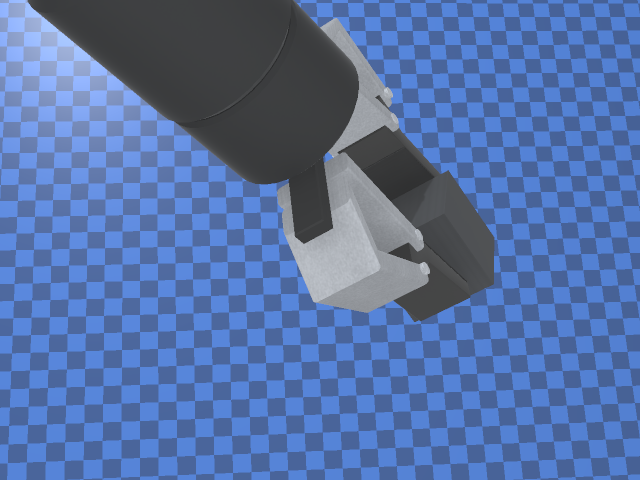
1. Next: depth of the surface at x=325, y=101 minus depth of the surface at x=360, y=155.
-8.2 centimetres
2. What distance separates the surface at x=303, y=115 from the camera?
34.9 centimetres
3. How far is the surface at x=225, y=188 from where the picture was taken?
65.6 centimetres
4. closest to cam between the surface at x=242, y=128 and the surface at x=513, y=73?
the surface at x=242, y=128
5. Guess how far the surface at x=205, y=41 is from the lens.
31.9 centimetres
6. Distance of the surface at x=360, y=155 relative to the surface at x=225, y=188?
23.3 centimetres
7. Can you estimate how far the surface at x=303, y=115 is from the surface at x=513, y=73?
37.7 centimetres
